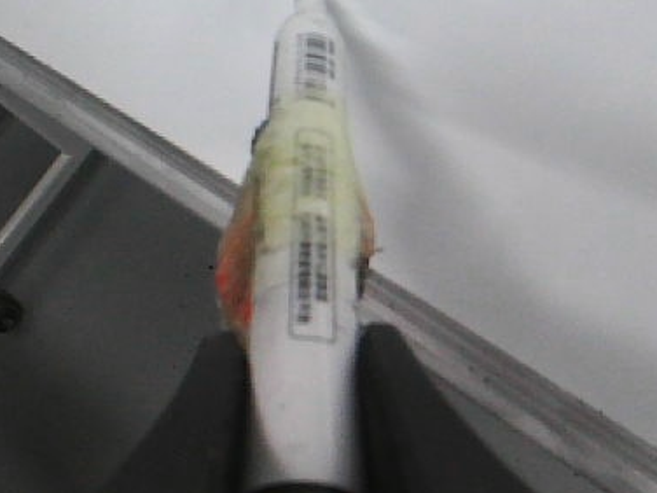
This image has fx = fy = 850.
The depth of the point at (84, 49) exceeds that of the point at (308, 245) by 157 millimeters.
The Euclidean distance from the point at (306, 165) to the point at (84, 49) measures 171 millimeters.
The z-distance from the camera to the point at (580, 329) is 208 millimeters.
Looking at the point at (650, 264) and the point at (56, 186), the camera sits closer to the point at (650, 264).
